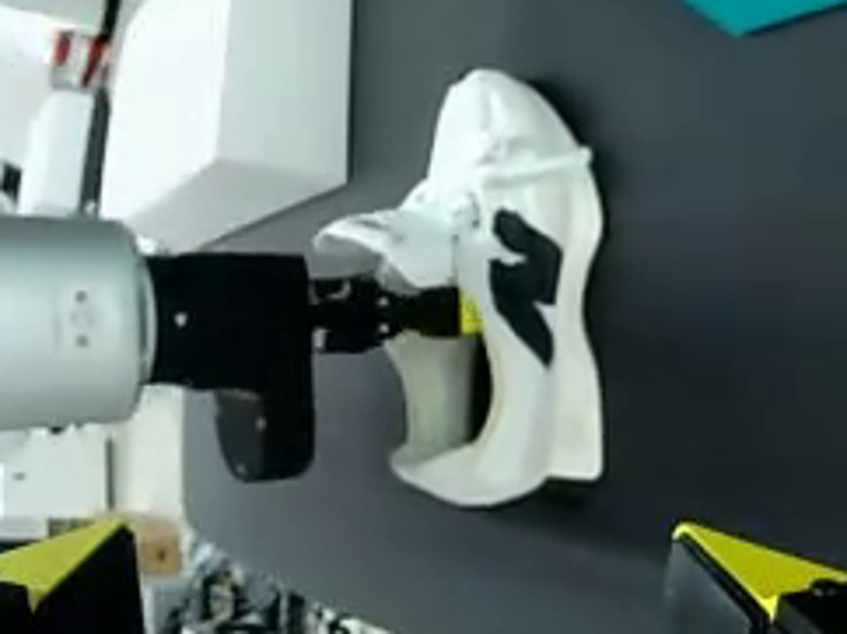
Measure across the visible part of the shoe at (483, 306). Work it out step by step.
True size ≈ 23.1 cm
Opposite edges: (436, 132), (532, 487)
Size in the image = √((532 − 436)² + (487 − 132)²) = 368 px
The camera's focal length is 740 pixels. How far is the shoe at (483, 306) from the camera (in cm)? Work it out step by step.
Depth = focal length × true size / size in the image = 740 × 23.1 / 368 = 46.5 cm
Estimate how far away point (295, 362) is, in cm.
34.9
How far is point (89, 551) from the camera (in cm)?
9.5
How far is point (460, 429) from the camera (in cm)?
44.6
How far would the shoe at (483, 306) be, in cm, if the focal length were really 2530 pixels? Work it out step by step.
Depth = focal length × true size / size in the image = 2530 × 23.1 / 368 = 158.8 cm
